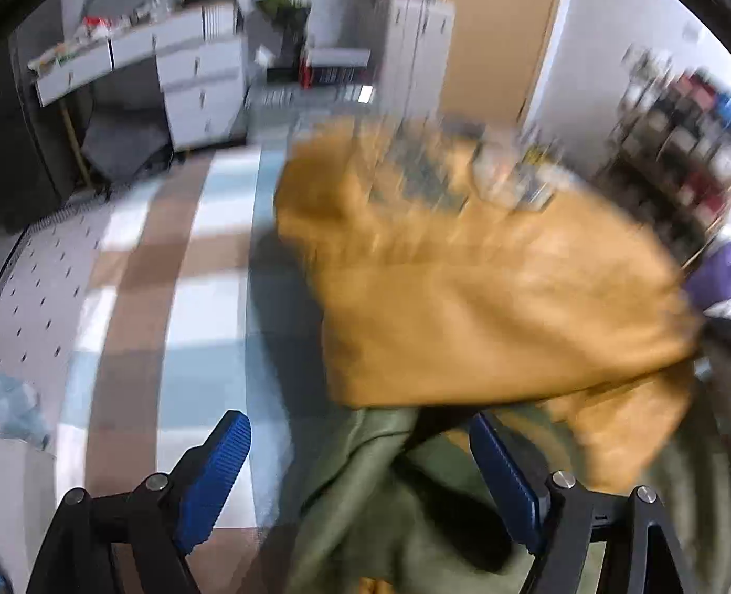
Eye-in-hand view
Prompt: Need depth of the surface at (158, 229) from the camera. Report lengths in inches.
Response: About 10.6 in

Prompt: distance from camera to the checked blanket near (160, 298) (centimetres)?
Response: About 21.7 cm

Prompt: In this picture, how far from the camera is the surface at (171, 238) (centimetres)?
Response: About 26.2 cm

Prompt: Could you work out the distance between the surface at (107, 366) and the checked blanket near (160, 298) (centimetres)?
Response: About 6.9 cm

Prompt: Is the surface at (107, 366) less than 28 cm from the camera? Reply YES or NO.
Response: YES

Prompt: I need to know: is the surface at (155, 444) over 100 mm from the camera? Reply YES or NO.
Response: YES

